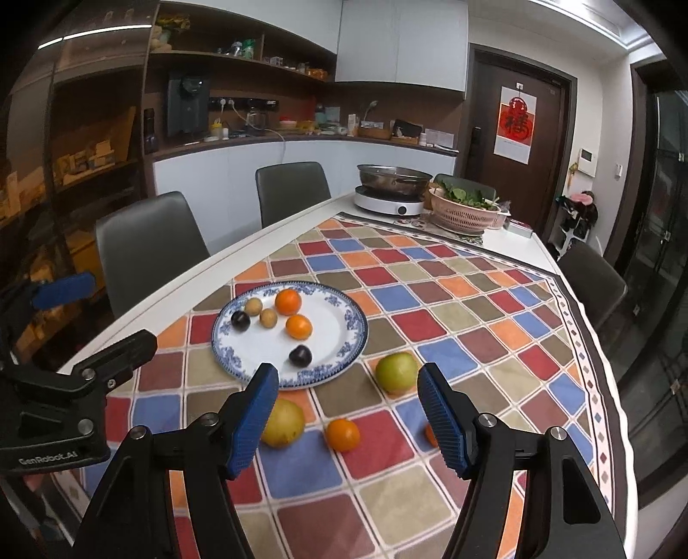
Checking the green apple seen at 397,372 against pixel 339,523, the farther from the camera turns out to be the green apple seen at 397,372.
The segment joining the yellow fruit seen at 283,422 and the blue-rimmed white plate seen at 344,348 has a length of 14 cm.
The camera sees pixel 378,501 at a depth of 19 cm.
The photo places the blue-rimmed white plate seen at 344,348 at a depth of 33 cm.
Of the yellow fruit seen at 283,422 and pixel 373,334, nearest the camera position is the yellow fruit seen at 283,422.
Along the camera's viewing axis, pixel 132,264 is 62 cm out.
The distance from the camera to pixel 342,360 comes out to 31 cm.
